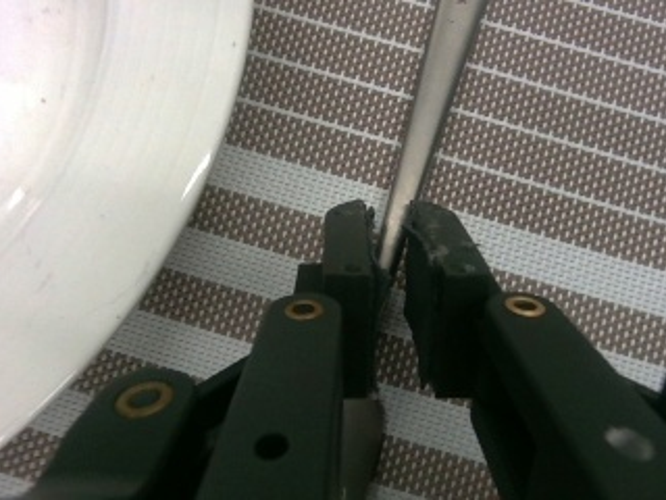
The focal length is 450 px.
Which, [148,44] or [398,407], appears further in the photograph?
[398,407]

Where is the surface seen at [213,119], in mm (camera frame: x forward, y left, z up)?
(80, 21, 23)

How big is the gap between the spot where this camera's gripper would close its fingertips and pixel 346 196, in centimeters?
2.3

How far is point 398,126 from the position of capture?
0.116 meters

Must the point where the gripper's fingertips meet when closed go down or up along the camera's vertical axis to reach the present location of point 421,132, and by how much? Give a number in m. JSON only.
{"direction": "up", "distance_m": 0.036}

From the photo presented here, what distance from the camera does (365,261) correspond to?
7.8 cm

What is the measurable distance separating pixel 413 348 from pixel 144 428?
0.069 meters

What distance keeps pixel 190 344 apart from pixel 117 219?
4.2 centimetres

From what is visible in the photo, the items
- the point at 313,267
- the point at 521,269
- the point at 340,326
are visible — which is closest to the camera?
the point at 340,326

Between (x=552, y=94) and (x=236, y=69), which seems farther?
(x=552, y=94)

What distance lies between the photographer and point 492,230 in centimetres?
11.2

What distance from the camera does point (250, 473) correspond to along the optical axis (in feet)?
0.149

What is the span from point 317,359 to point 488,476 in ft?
0.233

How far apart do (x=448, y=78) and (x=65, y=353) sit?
0.103m

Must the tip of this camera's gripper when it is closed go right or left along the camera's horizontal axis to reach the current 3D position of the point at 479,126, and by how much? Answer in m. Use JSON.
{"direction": "right", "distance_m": 0.024}

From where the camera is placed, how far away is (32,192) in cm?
10.4

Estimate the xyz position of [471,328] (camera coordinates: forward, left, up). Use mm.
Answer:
(76, -24, -13)

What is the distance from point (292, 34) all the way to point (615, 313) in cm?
10.9

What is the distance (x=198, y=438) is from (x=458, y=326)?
4.3 centimetres

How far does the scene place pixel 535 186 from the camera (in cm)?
11.3

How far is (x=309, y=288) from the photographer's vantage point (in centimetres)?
8.5

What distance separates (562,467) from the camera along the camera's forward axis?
1.90 inches

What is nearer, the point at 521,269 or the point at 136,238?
the point at 136,238

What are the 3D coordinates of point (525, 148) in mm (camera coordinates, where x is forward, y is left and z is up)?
(114, -50, 26)

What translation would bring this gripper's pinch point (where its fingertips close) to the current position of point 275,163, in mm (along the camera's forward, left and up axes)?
(4, 29, 28)

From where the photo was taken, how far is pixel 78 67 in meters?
0.106

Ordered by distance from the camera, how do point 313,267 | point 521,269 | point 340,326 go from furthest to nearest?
point 521,269 > point 313,267 > point 340,326
